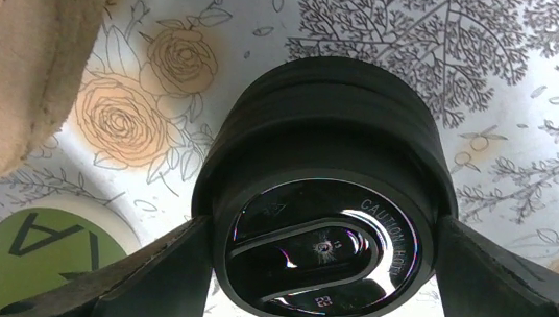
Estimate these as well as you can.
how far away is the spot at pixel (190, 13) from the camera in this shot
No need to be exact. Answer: Approx. 17 cm.
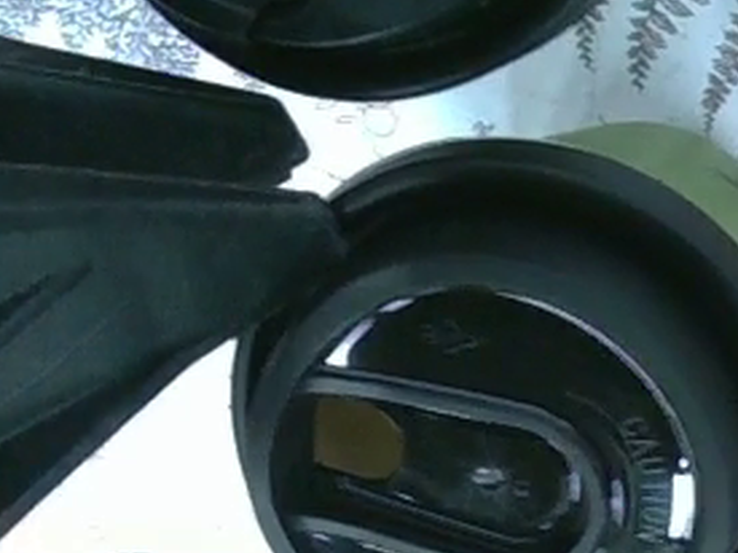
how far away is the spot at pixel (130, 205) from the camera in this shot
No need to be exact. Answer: Approx. 15 cm.
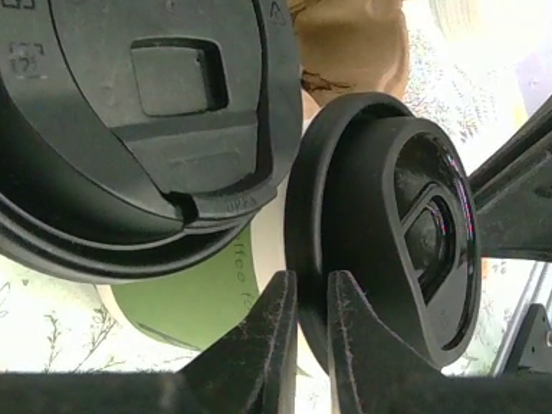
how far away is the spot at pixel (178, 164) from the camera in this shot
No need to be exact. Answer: Approx. 11 cm.
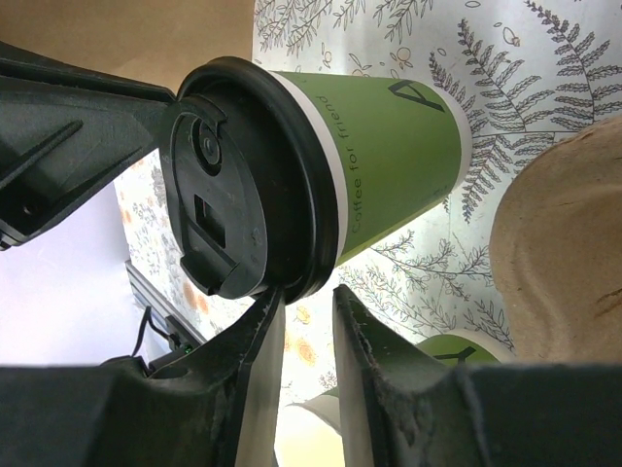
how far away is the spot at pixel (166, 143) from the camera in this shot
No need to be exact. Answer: Approx. 15 cm.
